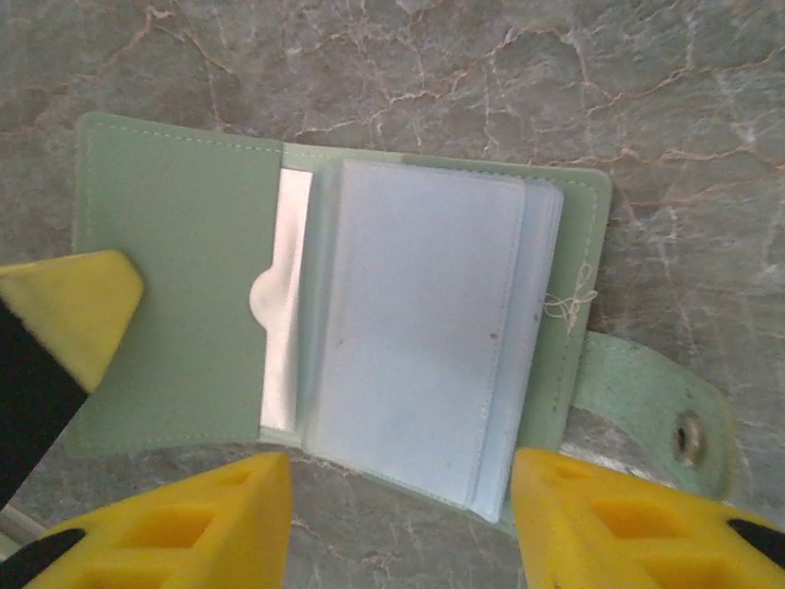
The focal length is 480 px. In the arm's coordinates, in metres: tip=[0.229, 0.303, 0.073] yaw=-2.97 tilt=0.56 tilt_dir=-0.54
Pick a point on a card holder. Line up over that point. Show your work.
Card holder: at (417, 331)
Spot straight below the gripper: (473, 396)
Gap right in the image ≈ -0.016 m
Gap up in the image ≈ 0.018 m
Image right, in the arm's axes = (cos(yaw), sin(yaw)) = (cos(-2.97), sin(-2.97)) = (-0.985, -0.171)
Image up, in the arm's axes = (-sin(yaw), cos(yaw)) = (0.171, -0.985)
Move = gap right * image right + gap up * image up = -0.016 * (-0.985, -0.171) + 0.018 * (0.171, -0.985) = (0.019, -0.015) m
Goal = tip + move = (0.229, 0.303) + (0.019, -0.015) = (0.248, 0.288) m
Length of the move = sqrt(0.019^2 + (-0.015)^2) = 0.024 m
Lined up already (within 0.02 m)? 0.024 >= 0.02, so no
